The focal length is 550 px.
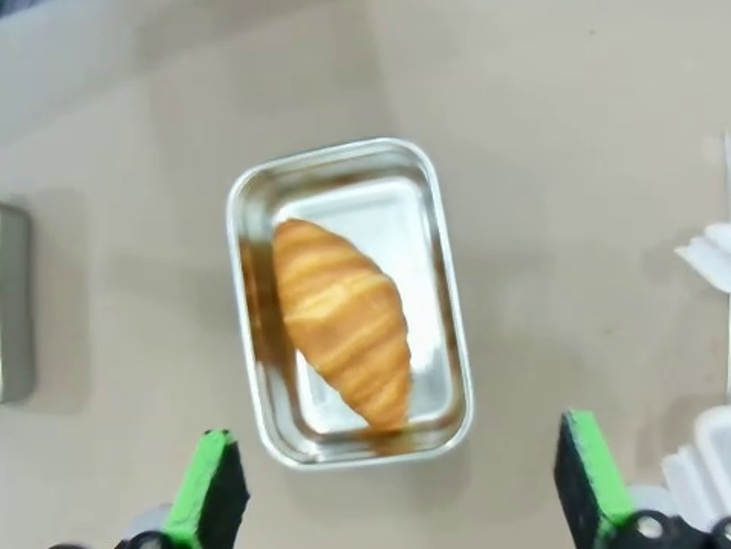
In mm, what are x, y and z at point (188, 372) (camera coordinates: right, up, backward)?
(-128, -70, -387)

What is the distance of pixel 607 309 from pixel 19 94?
1.743ft

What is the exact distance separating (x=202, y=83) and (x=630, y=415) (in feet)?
1.275

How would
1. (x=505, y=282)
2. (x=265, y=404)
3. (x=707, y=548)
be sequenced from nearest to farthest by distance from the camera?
1. (x=707, y=548)
2. (x=265, y=404)
3. (x=505, y=282)

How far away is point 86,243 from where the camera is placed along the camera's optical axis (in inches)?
16.11

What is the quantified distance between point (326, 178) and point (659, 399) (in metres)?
0.267

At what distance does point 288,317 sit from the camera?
33.5 cm

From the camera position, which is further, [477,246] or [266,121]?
[266,121]

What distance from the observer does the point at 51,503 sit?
0.406m

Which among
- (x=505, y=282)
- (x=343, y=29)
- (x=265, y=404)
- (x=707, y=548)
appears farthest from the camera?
(x=343, y=29)

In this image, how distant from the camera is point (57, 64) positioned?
429mm

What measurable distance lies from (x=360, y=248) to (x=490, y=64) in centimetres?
15.6

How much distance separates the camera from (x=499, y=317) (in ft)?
1.151

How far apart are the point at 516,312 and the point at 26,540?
475mm

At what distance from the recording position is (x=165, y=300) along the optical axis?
39.3 centimetres

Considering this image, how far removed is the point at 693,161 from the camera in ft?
1.090

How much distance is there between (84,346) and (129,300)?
0.191ft

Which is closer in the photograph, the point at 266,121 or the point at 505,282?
the point at 505,282

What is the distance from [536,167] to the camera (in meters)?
0.352

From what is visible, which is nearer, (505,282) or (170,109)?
(505,282)

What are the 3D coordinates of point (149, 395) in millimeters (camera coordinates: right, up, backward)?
(-164, -89, -392)

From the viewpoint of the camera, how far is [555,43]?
35.3 cm

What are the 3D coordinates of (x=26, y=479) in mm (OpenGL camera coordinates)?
(-307, -178, -412)
